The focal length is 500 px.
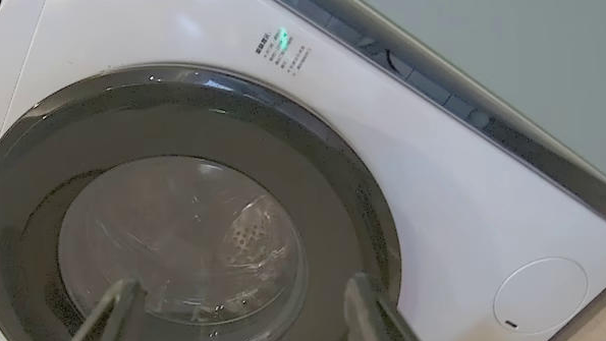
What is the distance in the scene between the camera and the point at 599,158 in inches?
22.47

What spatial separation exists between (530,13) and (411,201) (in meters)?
0.211

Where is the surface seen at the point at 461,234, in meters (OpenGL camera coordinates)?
(0.178, -0.074, -0.584)

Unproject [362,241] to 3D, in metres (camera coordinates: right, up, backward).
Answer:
(0.061, -0.076, -0.533)

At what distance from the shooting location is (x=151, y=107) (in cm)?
46.7

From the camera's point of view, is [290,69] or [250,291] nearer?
[290,69]

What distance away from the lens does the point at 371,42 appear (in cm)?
51.9

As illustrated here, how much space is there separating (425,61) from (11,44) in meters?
0.403

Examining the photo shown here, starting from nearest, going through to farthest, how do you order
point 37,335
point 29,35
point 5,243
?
point 29,35 → point 5,243 → point 37,335

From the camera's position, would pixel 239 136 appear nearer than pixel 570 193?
Yes

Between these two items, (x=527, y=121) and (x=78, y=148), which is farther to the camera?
(x=527, y=121)

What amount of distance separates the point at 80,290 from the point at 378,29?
0.454 m

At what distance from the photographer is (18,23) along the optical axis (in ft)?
1.486

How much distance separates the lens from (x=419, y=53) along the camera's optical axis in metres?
0.514

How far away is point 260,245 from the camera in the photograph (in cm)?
58.3

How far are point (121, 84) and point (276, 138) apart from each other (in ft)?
0.505

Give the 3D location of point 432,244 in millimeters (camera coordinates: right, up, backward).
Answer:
(146, -86, -586)

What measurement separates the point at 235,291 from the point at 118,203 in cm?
18.2

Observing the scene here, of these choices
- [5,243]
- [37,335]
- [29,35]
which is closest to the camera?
[29,35]

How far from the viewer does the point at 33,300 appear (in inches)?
21.69

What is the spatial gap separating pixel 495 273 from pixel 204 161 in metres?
0.365

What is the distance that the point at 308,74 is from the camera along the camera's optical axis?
49.8 cm

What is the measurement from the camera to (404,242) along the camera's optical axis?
1.906 ft
